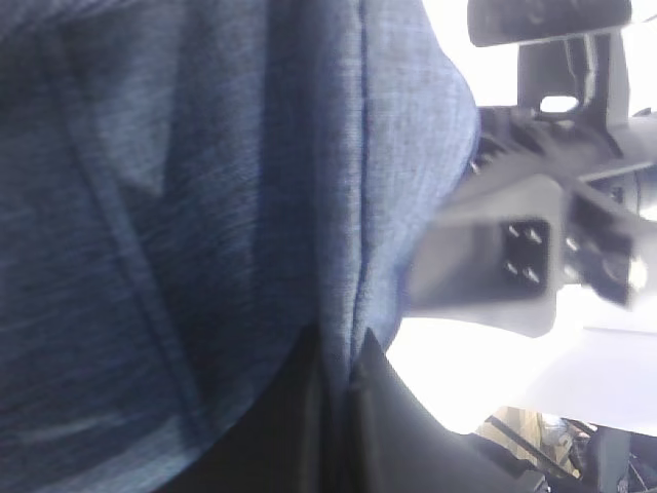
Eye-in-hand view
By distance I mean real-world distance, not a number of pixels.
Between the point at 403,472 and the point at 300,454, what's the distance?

1.5 cm.

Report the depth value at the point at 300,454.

7.0 cm.

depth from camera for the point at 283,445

7.3 cm.

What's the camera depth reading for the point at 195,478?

6.4 cm.

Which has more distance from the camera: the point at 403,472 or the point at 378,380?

The point at 378,380.

